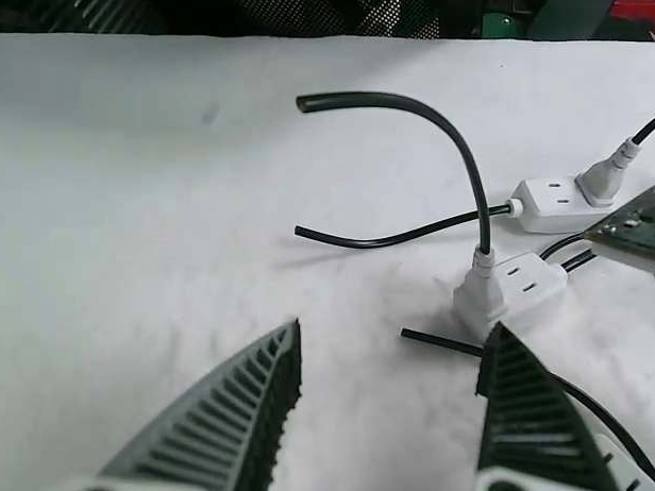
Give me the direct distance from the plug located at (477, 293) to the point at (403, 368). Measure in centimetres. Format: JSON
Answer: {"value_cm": 5.1}
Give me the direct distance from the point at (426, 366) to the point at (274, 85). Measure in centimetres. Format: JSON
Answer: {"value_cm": 26.0}
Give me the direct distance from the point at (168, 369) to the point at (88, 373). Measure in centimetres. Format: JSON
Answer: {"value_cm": 3.9}
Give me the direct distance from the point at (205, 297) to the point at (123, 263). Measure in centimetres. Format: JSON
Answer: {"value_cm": 5.8}
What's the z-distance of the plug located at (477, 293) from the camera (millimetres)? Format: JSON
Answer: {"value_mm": 218}
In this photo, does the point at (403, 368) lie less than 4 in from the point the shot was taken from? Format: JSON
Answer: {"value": false}
